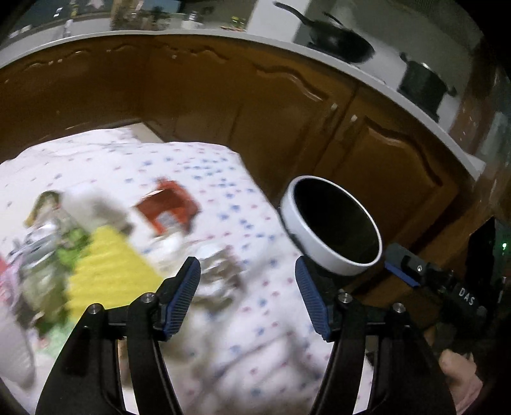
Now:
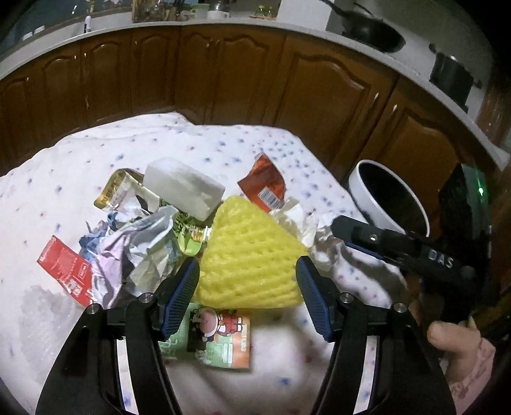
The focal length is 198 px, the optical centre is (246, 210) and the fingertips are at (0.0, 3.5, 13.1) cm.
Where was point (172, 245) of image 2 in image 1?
[57, 265]
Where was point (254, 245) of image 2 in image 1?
[105, 278]
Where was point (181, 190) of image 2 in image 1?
[83, 215]
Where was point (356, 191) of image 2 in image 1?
[286, 211]
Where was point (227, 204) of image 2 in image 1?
[96, 235]
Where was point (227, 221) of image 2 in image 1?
[91, 252]
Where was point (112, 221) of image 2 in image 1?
[26, 241]
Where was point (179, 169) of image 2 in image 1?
[87, 194]
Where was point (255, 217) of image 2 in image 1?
[116, 250]
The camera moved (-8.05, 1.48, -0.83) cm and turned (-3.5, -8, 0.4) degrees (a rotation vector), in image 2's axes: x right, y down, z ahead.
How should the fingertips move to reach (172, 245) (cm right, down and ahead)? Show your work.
Same point in image 1: (57, 265)
Lens distortion: too large to triangulate
Depth by eye ≈ 11.8 cm
Right of the camera ≈ -4.6 cm
Down from the camera ≈ 2.2 cm
Offset = (right, down, depth) − fingertips = (-4.6, 2.2, 11.8) − (0.0, 3.5, 13.1) = (-4.6, -1.3, -1.3) cm
Would closing now pinch that exact spot? maybe
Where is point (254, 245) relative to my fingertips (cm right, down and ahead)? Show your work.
Same point in image 1: (105, 278)
Lens distortion: too large to triangulate
Depth by eye ≈ 11.9 cm
Right of the camera = (x − centre x) × depth / focal length = (254 − 246) × 11.9 / 198 = 0.5 cm
Down from the camera = (y − centre y) × depth / focal length = (245 − 210) × 11.9 / 198 = 2.1 cm
Offset = (right, down, depth) − fingertips = (0.5, 2.1, 11.9) − (0.0, 3.5, 13.1) = (0.5, -1.4, -1.2) cm
Would closing now pinch that exact spot? maybe
